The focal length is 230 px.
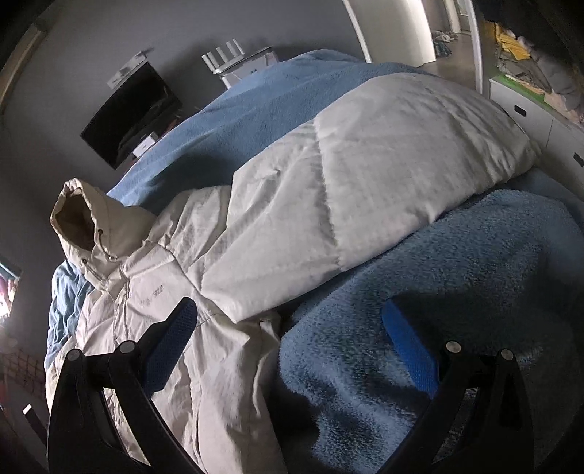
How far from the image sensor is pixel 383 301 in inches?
4.24

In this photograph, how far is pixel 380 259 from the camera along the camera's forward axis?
0.127m

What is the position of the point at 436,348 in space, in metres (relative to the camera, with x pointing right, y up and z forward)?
(0.051, -0.039, 0.060)

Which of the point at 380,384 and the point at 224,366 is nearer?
the point at 380,384

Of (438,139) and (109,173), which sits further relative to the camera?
(109,173)

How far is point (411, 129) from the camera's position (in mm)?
146

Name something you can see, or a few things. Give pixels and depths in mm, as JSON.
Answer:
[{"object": "sleeve", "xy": [234, 377], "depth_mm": 122}]

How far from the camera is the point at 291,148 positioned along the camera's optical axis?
23.0 centimetres

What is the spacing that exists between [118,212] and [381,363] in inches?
16.38

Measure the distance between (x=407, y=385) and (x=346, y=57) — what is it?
660mm

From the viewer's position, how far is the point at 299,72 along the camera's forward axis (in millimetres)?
421

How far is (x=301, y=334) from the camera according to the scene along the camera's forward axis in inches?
5.17

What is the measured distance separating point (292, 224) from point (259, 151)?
19.4cm

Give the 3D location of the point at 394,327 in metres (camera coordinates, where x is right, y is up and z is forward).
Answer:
(0.044, -0.039, 0.085)

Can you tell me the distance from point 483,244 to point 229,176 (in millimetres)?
334

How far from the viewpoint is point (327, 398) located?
0.099m

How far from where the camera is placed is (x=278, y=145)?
0.247 meters
